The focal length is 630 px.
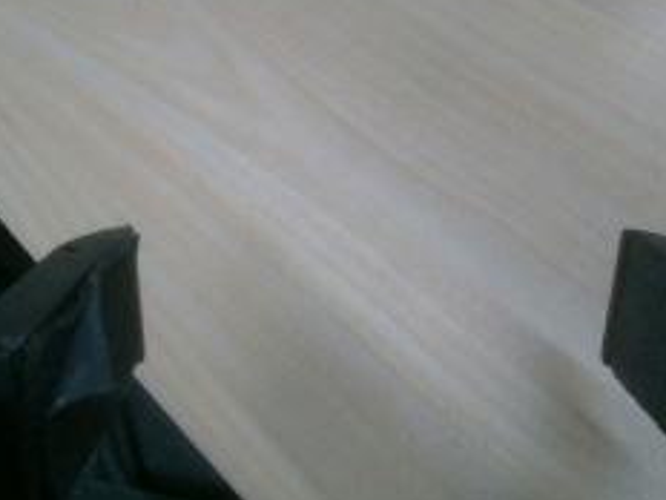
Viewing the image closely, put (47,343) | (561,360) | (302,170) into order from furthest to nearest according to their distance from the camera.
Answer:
(302,170)
(561,360)
(47,343)

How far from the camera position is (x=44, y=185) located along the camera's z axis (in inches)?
5.80

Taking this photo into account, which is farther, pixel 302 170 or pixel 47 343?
pixel 302 170

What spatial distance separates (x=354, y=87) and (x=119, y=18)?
7.2cm

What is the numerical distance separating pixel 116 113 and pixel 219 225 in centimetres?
4.4

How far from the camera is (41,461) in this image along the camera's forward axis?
0.220ft

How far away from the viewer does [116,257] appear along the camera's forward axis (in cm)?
8.7

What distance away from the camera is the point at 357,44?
157 millimetres

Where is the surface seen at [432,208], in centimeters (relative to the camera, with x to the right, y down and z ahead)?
(2.1, -0.9, 13.6)

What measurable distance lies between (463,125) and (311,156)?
36 millimetres

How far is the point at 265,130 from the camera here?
14.8 centimetres

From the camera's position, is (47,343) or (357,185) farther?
(357,185)

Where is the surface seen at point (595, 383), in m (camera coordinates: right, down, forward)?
(0.048, 0.025, 0.118)

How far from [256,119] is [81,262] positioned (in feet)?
0.253

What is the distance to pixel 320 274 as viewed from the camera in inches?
5.19

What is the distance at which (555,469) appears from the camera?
113 millimetres

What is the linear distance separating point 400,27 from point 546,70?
0.125 ft

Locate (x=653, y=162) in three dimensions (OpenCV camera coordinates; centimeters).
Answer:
(6.9, -1.9, 13.6)

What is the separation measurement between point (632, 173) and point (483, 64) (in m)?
0.043

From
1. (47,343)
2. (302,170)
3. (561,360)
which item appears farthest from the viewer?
(302,170)

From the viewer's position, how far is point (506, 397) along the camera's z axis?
118mm

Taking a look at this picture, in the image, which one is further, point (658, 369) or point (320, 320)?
point (320, 320)

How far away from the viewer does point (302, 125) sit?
148 millimetres
